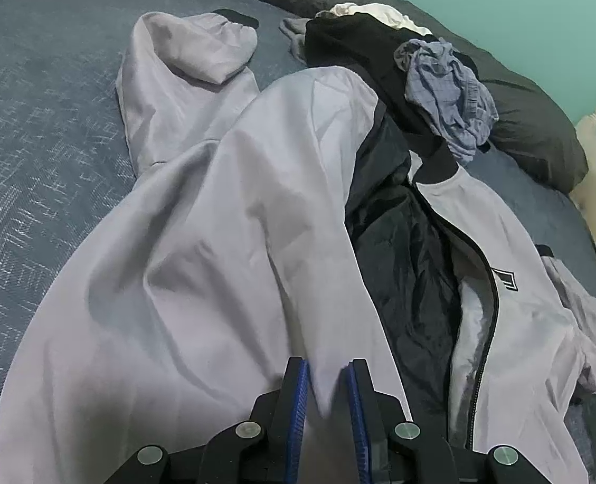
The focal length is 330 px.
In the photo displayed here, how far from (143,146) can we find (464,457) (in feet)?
0.73

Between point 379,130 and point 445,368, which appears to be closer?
point 445,368

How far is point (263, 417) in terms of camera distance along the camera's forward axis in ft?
0.26

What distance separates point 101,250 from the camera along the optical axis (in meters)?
0.11

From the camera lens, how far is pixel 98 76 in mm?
240

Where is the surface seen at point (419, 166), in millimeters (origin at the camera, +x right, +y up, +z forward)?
(159, 104, 403)

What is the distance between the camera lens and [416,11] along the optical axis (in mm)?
757

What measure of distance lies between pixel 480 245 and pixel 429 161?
13.3cm

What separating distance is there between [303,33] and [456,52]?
364 mm

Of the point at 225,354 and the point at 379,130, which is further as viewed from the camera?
the point at 379,130

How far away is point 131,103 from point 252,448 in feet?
0.80

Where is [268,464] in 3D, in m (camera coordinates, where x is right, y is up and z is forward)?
(-0.008, -0.051, 0.063)

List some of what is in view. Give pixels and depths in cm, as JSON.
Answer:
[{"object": "black garment", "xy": [356, 47], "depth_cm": 45.8}]

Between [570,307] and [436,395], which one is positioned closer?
[436,395]

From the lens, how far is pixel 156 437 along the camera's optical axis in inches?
3.63

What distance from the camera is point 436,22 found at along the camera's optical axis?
2.545 feet

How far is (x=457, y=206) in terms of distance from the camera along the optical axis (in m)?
0.36

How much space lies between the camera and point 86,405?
82 millimetres
